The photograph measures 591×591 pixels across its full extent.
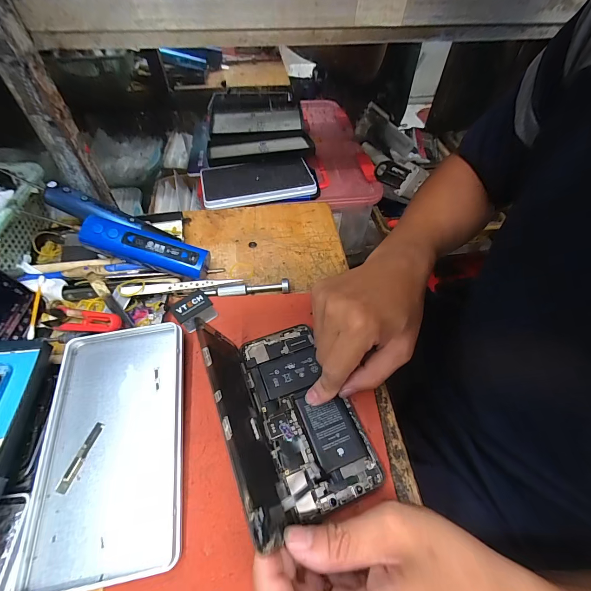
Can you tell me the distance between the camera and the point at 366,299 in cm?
23.9

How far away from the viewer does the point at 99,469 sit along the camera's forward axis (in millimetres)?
239

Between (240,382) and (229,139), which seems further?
(229,139)

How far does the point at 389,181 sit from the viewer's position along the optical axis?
21.51 inches

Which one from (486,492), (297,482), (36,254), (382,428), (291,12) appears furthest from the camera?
(36,254)

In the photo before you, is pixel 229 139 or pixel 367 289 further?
pixel 229 139

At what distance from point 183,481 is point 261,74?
2.611 feet

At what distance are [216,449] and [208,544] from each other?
61mm

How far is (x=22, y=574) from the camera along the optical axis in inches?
8.04

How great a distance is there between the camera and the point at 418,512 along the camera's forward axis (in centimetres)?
18.2

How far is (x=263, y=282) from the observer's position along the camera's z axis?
14.67 inches

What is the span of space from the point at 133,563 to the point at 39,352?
0.183 metres

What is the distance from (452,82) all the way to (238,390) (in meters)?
0.881

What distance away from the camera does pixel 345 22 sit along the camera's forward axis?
305mm

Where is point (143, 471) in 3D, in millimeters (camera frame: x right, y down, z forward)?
(-117, 136, 239)

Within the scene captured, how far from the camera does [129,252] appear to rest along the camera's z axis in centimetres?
33.1

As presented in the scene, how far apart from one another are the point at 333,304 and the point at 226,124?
538mm

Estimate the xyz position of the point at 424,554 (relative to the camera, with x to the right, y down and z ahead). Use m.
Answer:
(0.068, 0.135, 0.162)

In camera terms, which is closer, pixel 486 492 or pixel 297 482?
pixel 297 482

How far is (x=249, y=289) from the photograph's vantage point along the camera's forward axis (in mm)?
355

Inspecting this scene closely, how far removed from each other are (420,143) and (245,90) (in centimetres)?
44.7

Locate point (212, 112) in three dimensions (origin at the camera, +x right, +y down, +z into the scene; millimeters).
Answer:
(-173, -381, 646)

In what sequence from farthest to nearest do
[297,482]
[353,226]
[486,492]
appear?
[353,226], [486,492], [297,482]
